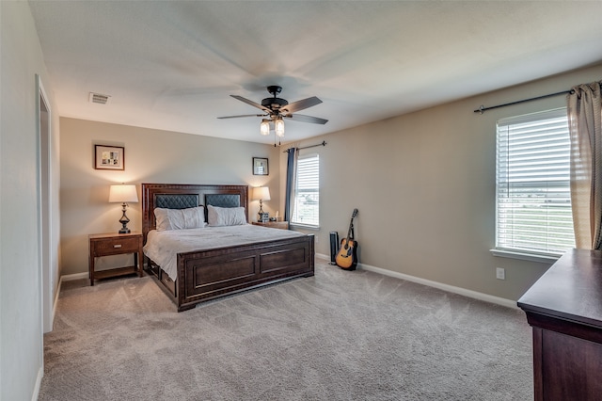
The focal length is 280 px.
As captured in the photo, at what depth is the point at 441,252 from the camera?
3758 millimetres

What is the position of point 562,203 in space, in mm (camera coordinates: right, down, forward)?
(2633, 33, 2830)

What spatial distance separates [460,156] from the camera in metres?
3.55

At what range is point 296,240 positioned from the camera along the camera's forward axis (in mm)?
4234

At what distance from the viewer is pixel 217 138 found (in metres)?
5.64

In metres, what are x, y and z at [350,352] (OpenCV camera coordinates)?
(0.40, 1.24, 2.29)

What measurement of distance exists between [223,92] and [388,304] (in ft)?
10.1

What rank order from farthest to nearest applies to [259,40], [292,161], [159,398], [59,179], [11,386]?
[292,161] → [59,179] → [259,40] → [159,398] → [11,386]

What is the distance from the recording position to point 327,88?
3.12 m

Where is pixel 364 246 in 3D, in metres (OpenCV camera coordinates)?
(1.07, 0.77, 4.76)

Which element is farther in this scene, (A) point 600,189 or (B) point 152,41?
(A) point 600,189

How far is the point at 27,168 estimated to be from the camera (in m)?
1.75

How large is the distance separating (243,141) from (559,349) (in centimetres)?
572

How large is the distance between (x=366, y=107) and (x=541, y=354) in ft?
11.1

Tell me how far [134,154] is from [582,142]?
19.2 feet

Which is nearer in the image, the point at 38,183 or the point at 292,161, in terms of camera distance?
the point at 38,183

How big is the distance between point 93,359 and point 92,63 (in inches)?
98.0

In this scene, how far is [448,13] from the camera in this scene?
73.4 inches

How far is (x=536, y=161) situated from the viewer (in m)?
2.99

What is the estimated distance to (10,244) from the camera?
132cm

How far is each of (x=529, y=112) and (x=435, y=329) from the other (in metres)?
2.47

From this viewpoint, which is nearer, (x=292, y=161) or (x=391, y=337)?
(x=391, y=337)

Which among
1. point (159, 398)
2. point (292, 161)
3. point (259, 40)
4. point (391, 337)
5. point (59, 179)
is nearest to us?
point (159, 398)
